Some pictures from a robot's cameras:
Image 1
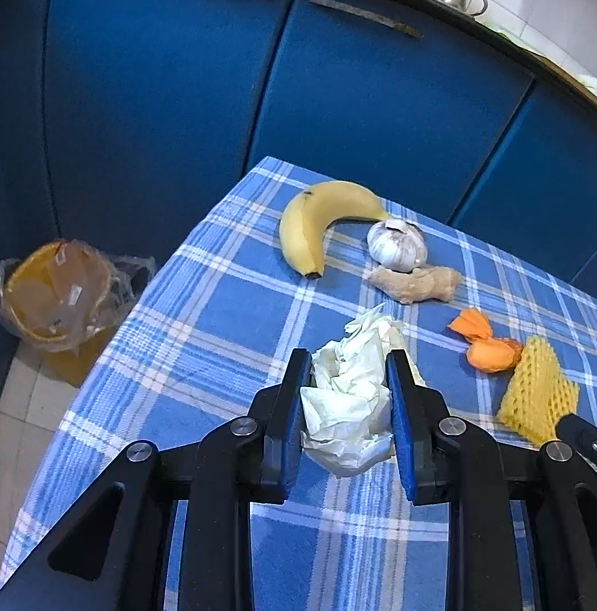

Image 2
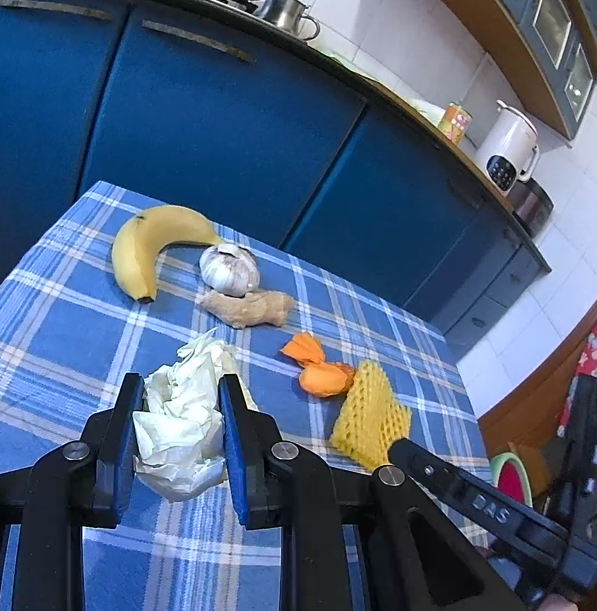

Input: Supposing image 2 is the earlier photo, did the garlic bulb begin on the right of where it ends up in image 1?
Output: no
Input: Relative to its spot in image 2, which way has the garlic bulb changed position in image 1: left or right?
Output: right
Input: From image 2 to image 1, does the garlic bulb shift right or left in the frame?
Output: right
